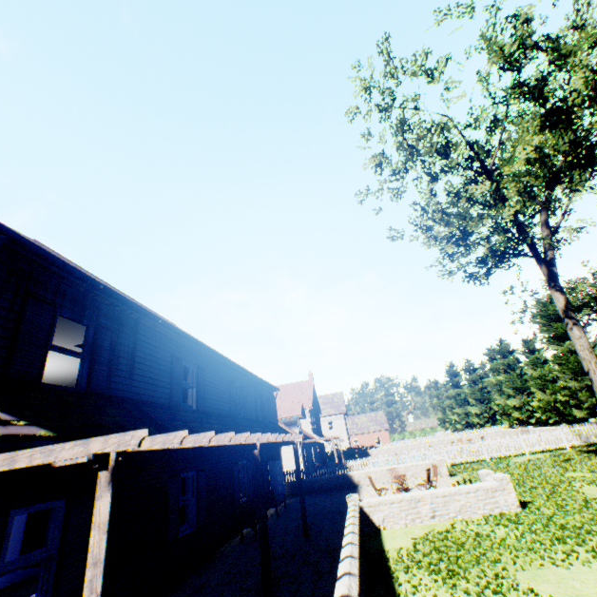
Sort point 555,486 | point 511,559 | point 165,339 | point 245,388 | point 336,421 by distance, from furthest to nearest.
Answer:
point 336,421 > point 245,388 > point 555,486 > point 165,339 > point 511,559

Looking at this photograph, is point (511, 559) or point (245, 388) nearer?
point (511, 559)

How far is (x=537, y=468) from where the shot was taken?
15.9m

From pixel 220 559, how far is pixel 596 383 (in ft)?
54.0

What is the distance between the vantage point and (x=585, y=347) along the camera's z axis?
13.7 metres

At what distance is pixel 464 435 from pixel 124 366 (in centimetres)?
4833

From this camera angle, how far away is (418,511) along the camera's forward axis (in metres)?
10.2

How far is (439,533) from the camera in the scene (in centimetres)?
883

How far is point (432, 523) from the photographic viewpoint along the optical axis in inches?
393

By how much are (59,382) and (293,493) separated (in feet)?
48.6

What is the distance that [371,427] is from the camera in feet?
237

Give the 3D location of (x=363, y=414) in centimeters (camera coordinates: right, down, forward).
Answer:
(1640, 2945, 7701)

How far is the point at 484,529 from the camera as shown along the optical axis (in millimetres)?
8604

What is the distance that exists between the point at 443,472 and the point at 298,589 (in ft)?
46.5

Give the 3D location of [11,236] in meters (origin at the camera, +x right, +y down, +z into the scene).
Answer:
(-4.99, -1.08, 5.29)

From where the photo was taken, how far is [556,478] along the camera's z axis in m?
12.7

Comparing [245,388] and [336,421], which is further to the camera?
[336,421]

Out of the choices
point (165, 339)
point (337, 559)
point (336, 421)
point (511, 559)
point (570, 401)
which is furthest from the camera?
point (336, 421)

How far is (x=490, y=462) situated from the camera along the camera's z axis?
788 inches

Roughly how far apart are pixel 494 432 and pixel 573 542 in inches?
1709

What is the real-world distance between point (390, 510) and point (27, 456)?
35.4ft

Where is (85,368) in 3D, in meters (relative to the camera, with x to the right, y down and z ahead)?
(-4.72, 1.55, 6.74)

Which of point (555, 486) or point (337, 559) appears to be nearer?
point (337, 559)
